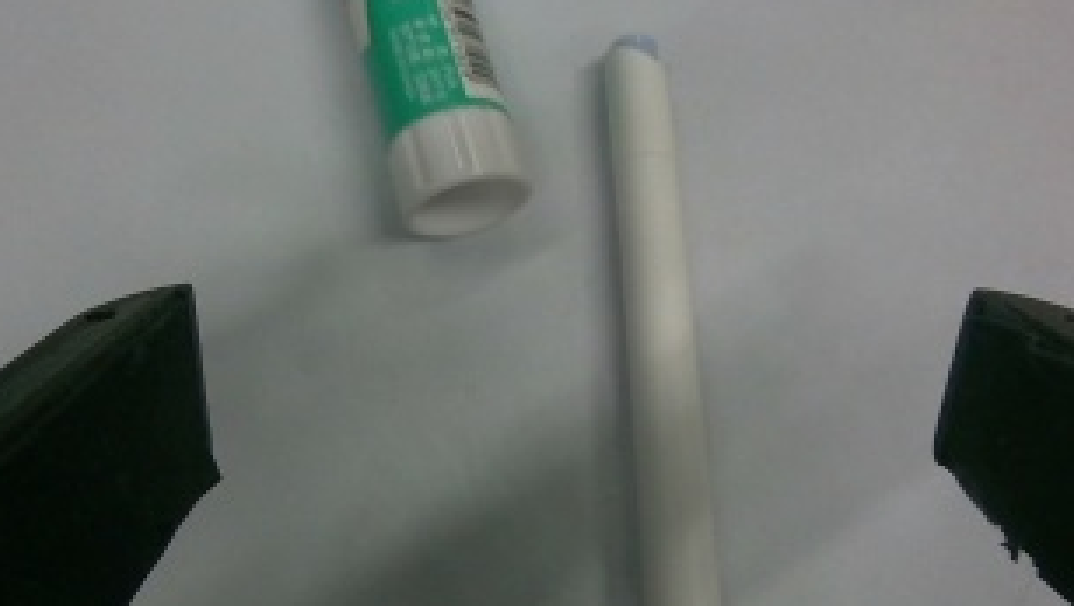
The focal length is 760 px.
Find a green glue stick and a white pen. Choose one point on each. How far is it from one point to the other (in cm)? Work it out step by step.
Green glue stick: at (418, 33), depth: about 14.0 cm
White pen: at (666, 394), depth: about 13.7 cm
Gap in the image plane: about 8.0 cm
Depth gap = 14.0 - 13.7 = 0.3 cm
Straight-line distance = sqrt(gap in the image plane^2 + depth gap^2) = sqrt(8.0^2 + 0.3^2) = 8.0 cm
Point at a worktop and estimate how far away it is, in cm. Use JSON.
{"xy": [22, 92], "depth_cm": 16.4}
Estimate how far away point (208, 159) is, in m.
0.159
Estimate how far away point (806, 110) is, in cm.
16.4
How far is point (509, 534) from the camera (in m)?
0.138
